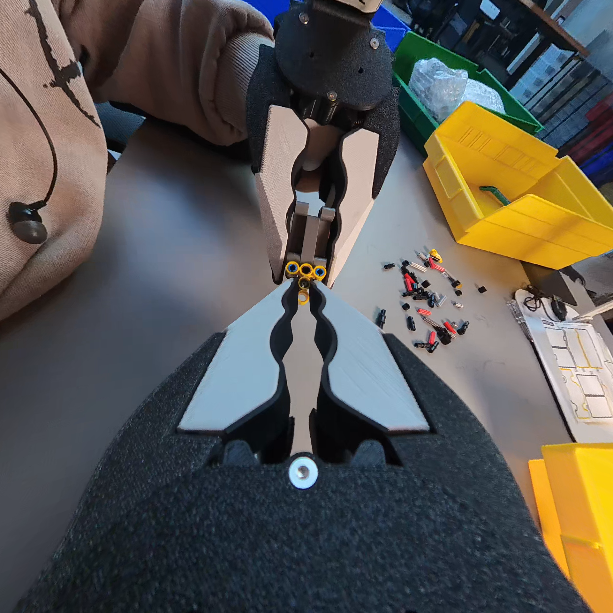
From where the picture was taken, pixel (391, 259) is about 31.5 cm away.
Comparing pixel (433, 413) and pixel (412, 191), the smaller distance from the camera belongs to pixel (433, 413).
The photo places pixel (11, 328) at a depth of 14.9 cm.
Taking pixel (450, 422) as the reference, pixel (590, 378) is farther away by 26.7 cm.
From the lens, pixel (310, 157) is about 19.4 cm away.
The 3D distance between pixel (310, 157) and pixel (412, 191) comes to 28.8 cm.
